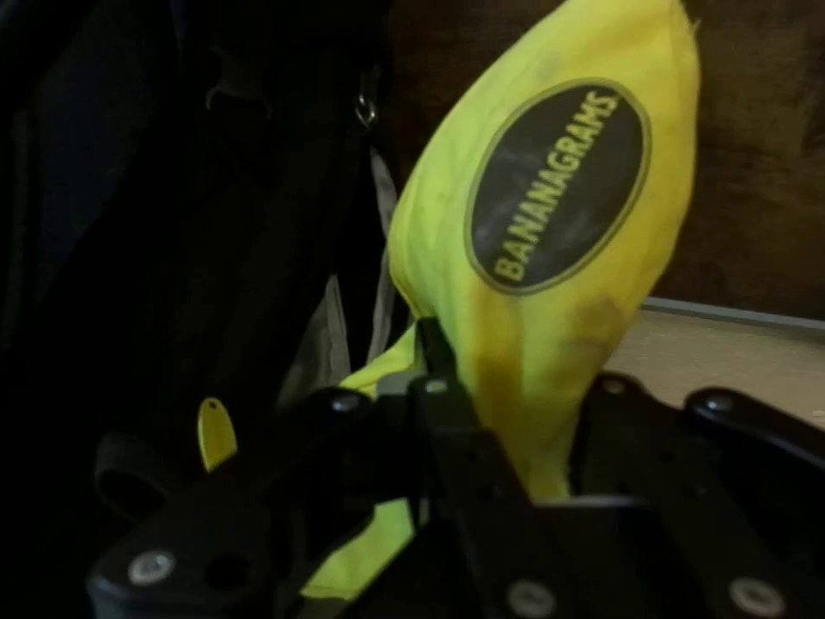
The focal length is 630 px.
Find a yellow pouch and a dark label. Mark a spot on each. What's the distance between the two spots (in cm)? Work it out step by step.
Yellow pouch: pixel (546, 196), depth ≈ 12.2 cm
Dark label: pixel (565, 166), depth ≈ 12.0 cm
Offset across the image ≈ 0.6 cm
Depth offset = 12.2 − 12.0 = 0.2 cm
Total distance = √(offset across the image² + depth offset²) = √(0.6² + 0.2²) = 0.6 cm
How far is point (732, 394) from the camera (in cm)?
12.2
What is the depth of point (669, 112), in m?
0.117
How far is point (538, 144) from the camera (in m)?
0.123
